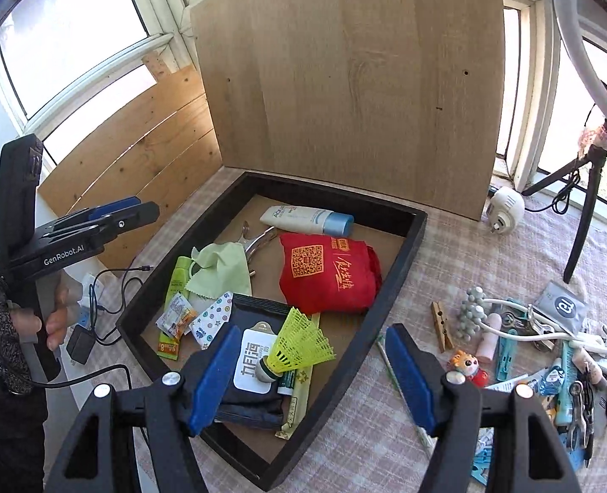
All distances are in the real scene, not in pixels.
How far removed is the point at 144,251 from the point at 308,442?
480mm

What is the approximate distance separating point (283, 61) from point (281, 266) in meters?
0.323

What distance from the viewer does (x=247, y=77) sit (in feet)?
1.290

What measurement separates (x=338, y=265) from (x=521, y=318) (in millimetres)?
226

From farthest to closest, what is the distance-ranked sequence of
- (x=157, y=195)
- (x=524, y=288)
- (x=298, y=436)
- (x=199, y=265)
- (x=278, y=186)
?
1. (x=157, y=195)
2. (x=278, y=186)
3. (x=199, y=265)
4. (x=524, y=288)
5. (x=298, y=436)

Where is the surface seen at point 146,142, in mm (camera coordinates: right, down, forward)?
(-336, -226, 452)

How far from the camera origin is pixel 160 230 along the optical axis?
507 mm

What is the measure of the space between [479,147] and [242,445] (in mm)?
451

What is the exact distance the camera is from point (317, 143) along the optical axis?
16.10 inches

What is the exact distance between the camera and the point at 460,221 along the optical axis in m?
0.329

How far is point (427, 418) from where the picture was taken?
0.058 m

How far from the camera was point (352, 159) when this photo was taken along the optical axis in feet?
1.278

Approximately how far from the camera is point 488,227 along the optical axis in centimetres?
30.9

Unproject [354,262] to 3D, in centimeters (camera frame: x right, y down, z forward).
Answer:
(5.6, 1.7, 28.2)

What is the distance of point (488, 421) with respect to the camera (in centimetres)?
5.2

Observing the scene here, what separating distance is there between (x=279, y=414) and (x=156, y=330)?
237 millimetres

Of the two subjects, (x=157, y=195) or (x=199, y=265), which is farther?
(x=157, y=195)

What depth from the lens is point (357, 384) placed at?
23.8cm

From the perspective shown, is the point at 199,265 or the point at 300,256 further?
the point at 199,265

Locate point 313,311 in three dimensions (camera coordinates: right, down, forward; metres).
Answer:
(0.010, 0.071, 0.280)

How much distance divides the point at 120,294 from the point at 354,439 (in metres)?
0.482

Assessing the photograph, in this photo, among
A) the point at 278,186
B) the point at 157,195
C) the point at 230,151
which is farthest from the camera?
the point at 230,151

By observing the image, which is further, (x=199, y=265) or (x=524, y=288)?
(x=199, y=265)
